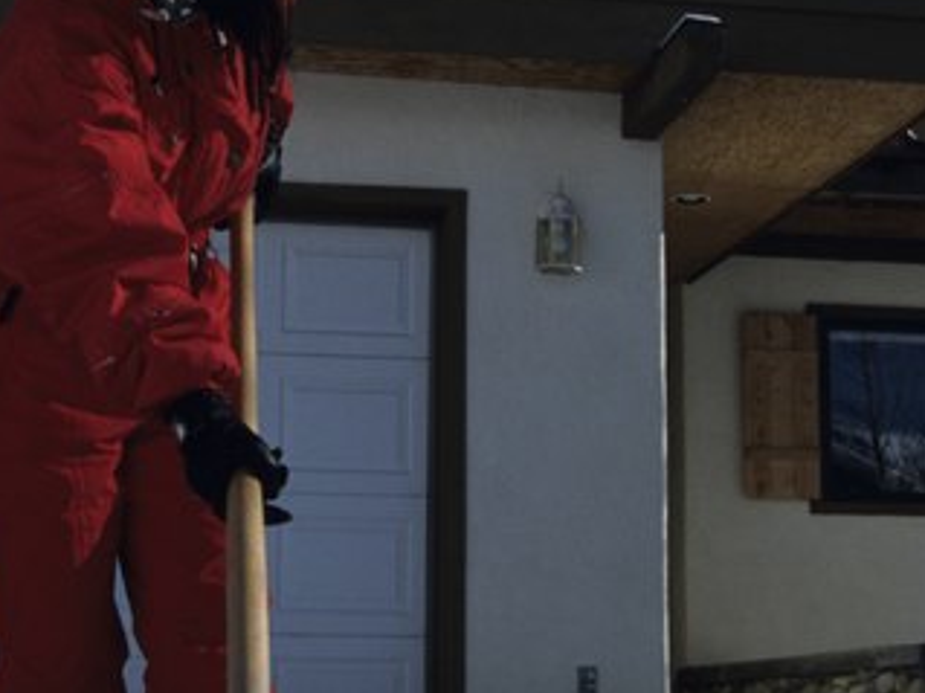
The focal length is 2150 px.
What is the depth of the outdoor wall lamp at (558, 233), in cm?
843.0
